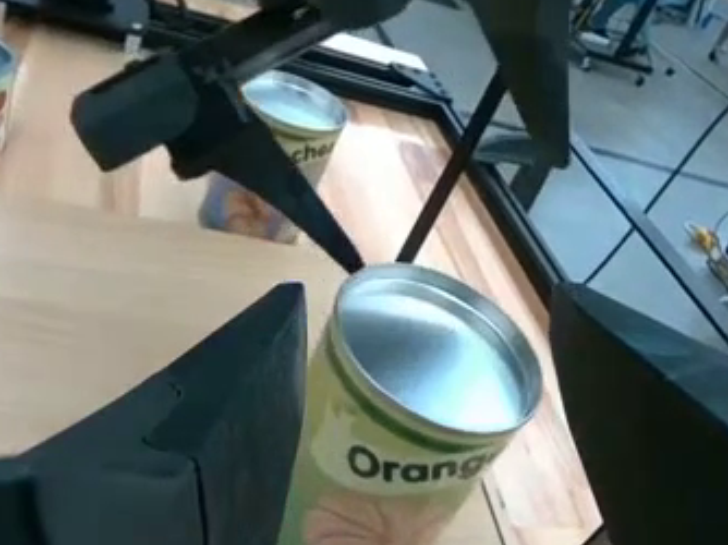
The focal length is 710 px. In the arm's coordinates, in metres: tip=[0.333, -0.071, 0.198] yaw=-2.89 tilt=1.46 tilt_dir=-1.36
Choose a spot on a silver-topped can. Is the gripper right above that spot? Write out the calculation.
Silver-topped can: pixel (301, 110)
Going straight down, the gripper lands: below the picture
Offset right in the picture ~ -0.019 m
Offset up in the picture ~ 0.300 m
Picture right, in the arm's axes = (cos(yaw), sin(yaw)) = (cos(-2.89), sin(-2.89)) = (-0.969, -0.249)
Picture up, in the arm's axes = (-sin(yaw), cos(yaw)) = (0.249, -0.969)
Move = offset right * picture right + offset up * picture up = -0.019 * (-0.969, -0.249) + 0.300 * (0.249, -0.969) = (0.093, -0.286) m
Goal = tip + move = (0.333, -0.071) + (0.093, -0.286) = (0.426, -0.357) m
Length of the move = sqrt(0.093**2 + (-0.286)**2) = 0.301 m
Lined up (within 0.02 m)? 0.301 >= 0.02, so no
